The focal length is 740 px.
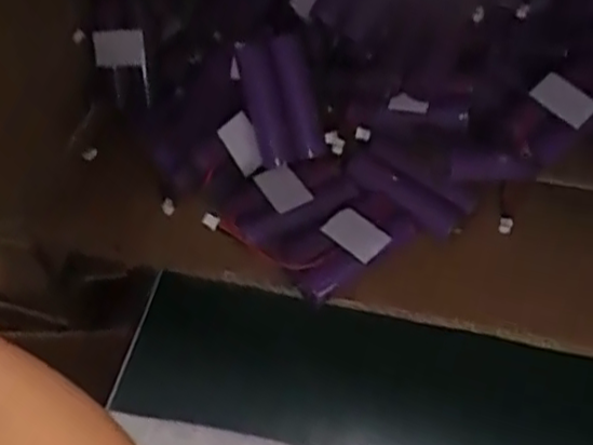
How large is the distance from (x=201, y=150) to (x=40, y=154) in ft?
0.487

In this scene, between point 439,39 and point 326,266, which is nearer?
point 326,266

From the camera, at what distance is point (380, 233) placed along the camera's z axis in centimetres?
35.9

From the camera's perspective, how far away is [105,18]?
0.427 meters

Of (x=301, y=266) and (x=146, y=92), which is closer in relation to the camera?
(x=301, y=266)

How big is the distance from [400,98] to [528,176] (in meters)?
0.083

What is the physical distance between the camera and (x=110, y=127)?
1.397 feet

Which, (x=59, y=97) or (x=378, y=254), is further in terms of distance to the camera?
(x=59, y=97)

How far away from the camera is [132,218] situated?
1.340 ft

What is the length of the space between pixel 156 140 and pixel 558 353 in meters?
0.234

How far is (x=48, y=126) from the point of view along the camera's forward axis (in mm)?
474

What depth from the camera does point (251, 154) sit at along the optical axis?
39.2 centimetres

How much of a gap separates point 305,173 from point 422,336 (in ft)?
0.331

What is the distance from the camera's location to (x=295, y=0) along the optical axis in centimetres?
41.4

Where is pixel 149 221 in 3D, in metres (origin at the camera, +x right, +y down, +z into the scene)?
(-0.080, 0.000, 0.400)

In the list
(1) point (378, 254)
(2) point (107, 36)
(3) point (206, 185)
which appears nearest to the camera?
(1) point (378, 254)

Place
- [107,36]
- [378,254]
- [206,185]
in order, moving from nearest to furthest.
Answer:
1. [378,254]
2. [206,185]
3. [107,36]

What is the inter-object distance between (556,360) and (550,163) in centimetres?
10.1

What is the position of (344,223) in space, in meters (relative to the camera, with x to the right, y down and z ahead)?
(0.023, 0.000, 0.363)

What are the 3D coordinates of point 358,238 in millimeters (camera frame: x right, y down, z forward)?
(30, 8, 358)

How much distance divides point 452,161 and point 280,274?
10.4cm

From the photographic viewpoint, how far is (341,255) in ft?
1.164

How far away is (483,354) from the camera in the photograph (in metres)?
0.358
